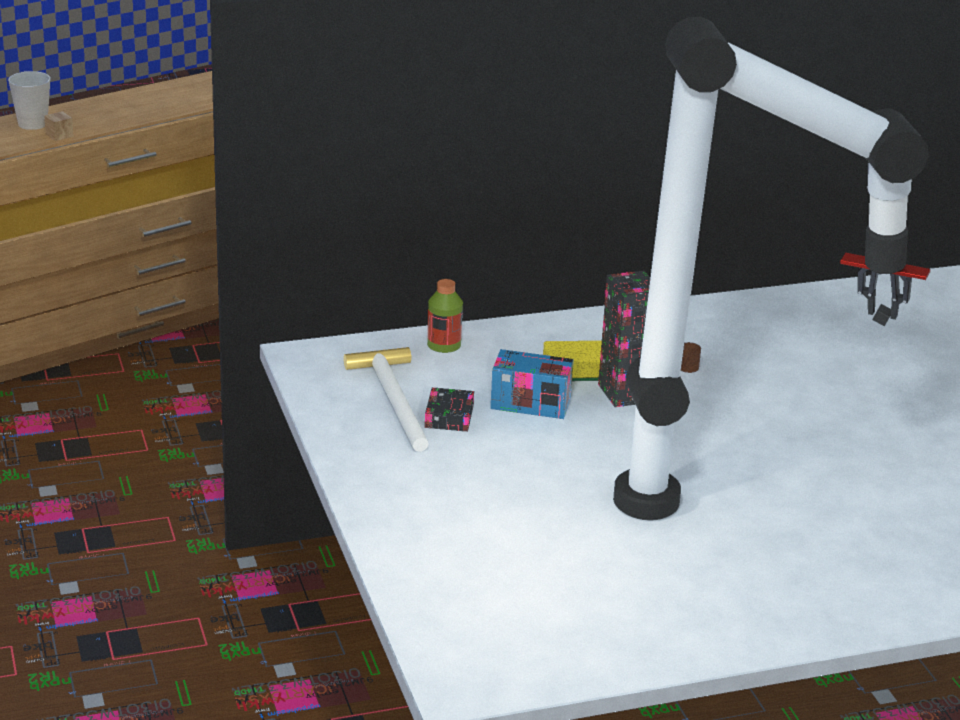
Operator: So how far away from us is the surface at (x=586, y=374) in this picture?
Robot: 3.26 m
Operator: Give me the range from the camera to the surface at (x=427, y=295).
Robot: 3.76 m
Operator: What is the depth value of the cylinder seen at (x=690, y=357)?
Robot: 3.29 m
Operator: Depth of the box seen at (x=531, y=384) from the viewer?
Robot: 3.14 m
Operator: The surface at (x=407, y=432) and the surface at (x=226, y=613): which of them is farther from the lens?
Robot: the surface at (x=226, y=613)
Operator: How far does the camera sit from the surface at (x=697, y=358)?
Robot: 3.30 m
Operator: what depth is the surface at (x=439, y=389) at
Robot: 3.17 m
